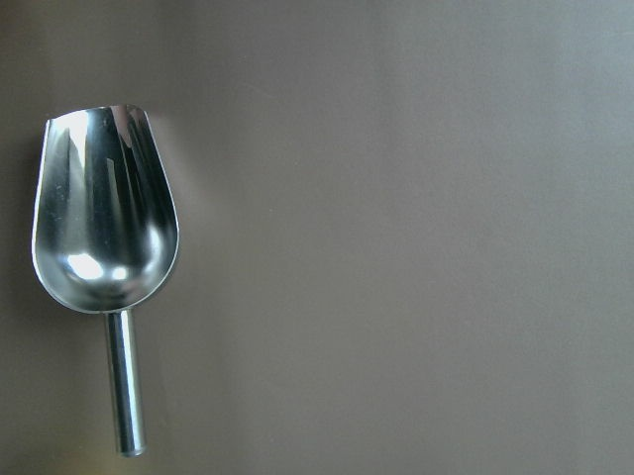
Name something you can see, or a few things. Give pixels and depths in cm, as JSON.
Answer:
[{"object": "steel scoop", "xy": [105, 217], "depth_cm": 32.0}]

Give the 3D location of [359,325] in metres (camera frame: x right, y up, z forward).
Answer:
(0.031, -0.069, 0.353)

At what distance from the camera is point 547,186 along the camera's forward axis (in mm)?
350

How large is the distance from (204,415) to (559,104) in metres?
0.360

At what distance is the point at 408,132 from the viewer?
1.125ft

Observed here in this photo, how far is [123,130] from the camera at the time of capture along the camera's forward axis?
0.325m

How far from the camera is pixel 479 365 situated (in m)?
0.359

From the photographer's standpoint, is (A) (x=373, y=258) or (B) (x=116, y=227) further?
(A) (x=373, y=258)

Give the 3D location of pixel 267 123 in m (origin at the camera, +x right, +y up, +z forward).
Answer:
(-0.037, 0.084, 0.339)

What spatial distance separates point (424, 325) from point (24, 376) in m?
0.308

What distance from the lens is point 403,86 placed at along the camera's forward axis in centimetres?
34.0

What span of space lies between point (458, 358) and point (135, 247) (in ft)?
0.839

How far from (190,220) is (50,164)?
9.9cm

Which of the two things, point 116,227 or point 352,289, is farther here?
point 352,289

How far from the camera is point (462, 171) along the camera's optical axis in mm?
346

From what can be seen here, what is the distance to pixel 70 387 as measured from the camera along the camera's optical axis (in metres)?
0.349

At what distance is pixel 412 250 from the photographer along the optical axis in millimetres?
350

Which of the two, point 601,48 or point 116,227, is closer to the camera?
point 116,227
